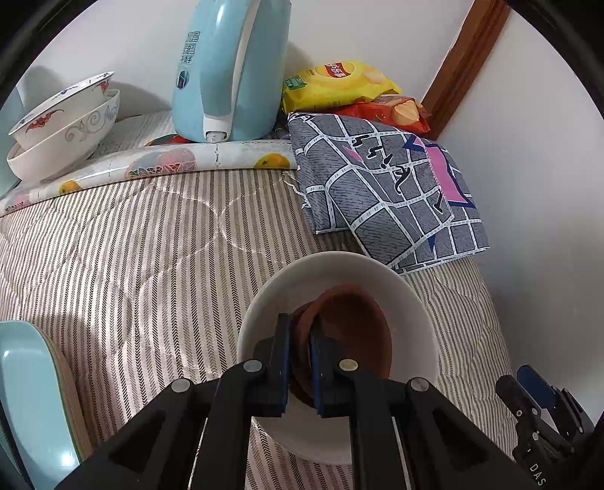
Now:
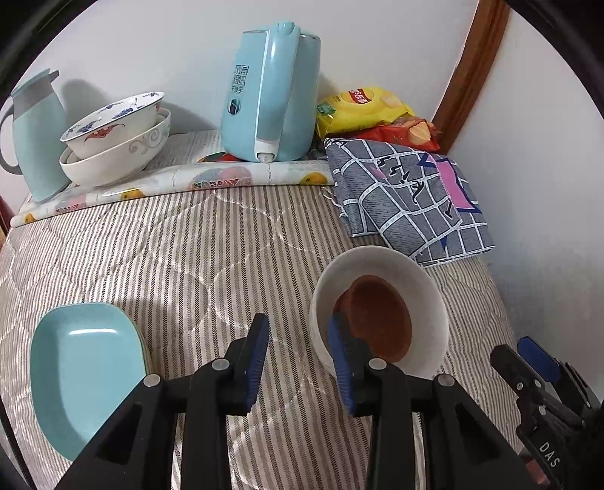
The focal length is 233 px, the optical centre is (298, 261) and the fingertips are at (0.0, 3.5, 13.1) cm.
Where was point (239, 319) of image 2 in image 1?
[164, 341]
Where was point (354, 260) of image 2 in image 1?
[315, 269]
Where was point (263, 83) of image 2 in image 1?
[205, 45]
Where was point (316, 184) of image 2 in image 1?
[275, 168]
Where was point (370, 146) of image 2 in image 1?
[344, 122]
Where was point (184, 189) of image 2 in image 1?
[121, 178]
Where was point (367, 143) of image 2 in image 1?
[341, 118]
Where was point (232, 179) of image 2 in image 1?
[173, 164]
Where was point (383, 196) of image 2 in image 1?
[357, 182]
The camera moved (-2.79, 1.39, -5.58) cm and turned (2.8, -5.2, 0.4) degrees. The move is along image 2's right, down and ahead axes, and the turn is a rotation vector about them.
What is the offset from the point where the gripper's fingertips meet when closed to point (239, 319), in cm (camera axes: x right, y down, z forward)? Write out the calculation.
Match in image 1: (164, 341)
Lens distortion: too large to triangulate
Estimated depth: about 19.7 cm
Right of the camera: about -5.2 cm
Down from the camera: about 5.1 cm
From the fingertips = (right, down, depth) - fingertips = (-5.2, 5.1, 19.7) - (0.0, 3.5, 13.1) = (-5.2, 1.6, 6.6) cm
Between the fingers? no
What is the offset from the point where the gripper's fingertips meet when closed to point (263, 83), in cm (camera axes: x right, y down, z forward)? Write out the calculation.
Match in image 1: (205, 45)
Lens distortion: too large to triangulate
Estimated depth: about 17.6 cm
Right of the camera: about -3.4 cm
Down from the camera: about -17.5 cm
From the fingertips = (right, down, depth) - fingertips = (-3.4, -17.5, 17.6) - (0.0, 3.5, 13.1) = (-3.4, -21.0, 4.5) cm
Between the fingers? no
